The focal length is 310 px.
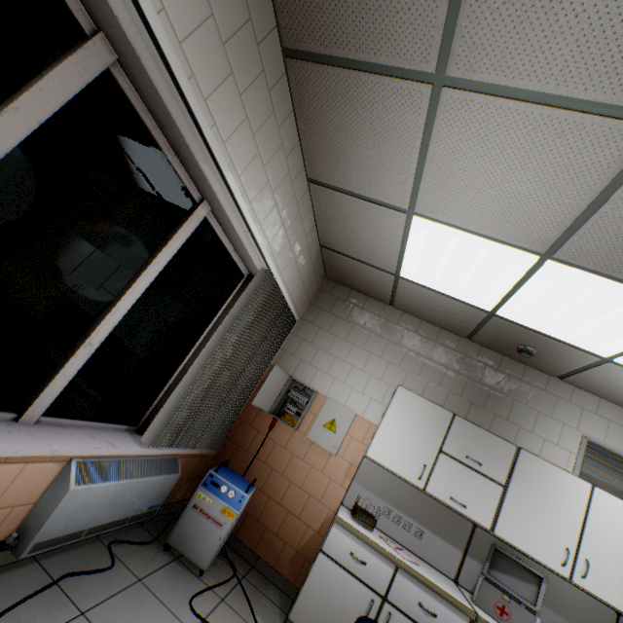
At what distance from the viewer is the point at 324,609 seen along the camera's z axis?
8.32 feet

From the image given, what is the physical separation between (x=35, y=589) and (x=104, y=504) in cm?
46

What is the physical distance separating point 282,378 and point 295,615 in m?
2.06

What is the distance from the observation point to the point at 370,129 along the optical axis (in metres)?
2.07

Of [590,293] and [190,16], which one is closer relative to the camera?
[190,16]

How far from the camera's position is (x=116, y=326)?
1.95 meters

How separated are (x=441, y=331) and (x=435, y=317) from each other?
0.26 metres

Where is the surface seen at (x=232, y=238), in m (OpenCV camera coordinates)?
(-0.62, -0.57, 2.45)

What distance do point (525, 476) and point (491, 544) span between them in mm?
758

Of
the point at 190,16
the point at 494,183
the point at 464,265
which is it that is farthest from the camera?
the point at 464,265

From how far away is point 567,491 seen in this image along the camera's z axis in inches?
108

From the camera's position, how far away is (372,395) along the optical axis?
3723 mm

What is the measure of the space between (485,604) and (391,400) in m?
1.73

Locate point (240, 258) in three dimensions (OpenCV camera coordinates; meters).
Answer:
(-0.62, -0.47, 2.74)

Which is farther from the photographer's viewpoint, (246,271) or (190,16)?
(246,271)

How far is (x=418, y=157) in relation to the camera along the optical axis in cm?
206

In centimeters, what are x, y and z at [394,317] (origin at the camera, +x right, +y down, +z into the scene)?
(109, 8, 408)

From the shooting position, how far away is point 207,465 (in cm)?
364

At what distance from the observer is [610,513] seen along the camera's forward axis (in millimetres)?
2648

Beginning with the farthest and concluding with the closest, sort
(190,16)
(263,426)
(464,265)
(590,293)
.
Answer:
1. (263,426)
2. (464,265)
3. (590,293)
4. (190,16)

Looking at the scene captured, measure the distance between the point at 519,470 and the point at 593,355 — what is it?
1250 millimetres

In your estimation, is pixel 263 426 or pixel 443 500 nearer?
pixel 443 500

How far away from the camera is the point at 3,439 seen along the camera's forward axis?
4.67 ft
